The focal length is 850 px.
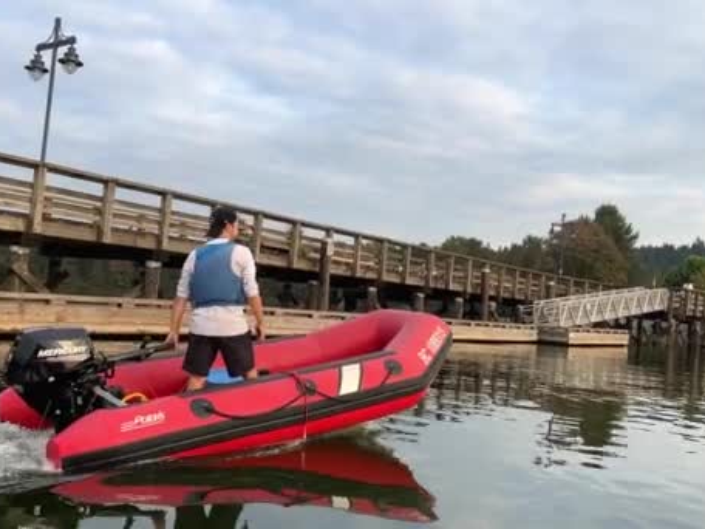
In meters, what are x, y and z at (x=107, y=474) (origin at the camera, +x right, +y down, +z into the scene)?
(-1.46, 1.25, 4.98)

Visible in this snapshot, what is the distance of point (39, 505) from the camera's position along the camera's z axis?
4258mm

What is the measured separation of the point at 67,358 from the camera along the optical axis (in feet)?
17.8

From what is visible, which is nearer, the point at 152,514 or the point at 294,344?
the point at 152,514

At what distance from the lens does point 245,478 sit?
17.3 feet

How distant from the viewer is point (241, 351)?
236 inches

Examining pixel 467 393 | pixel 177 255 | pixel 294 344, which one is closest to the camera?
pixel 294 344

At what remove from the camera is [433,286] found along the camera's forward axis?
29.3 m

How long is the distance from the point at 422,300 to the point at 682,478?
2221 centimetres

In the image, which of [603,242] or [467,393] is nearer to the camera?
[467,393]

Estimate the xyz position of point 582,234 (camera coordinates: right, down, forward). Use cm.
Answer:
(1880, -247, 7064)

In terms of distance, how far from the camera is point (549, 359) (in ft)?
68.5

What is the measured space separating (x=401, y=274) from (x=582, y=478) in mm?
21062

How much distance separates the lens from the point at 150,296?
17.7m

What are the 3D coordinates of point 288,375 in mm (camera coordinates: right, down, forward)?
(-464, 799, 6105)

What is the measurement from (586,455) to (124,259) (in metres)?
13.7

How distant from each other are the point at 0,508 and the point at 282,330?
540 inches

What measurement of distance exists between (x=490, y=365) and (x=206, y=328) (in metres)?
11.3

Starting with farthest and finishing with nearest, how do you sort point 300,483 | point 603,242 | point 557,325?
point 603,242 > point 557,325 > point 300,483

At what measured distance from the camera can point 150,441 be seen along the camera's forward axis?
5.18m

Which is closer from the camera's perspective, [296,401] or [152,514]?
[152,514]

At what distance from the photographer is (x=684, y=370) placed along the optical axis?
71.1ft

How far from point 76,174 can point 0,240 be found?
79.6 inches
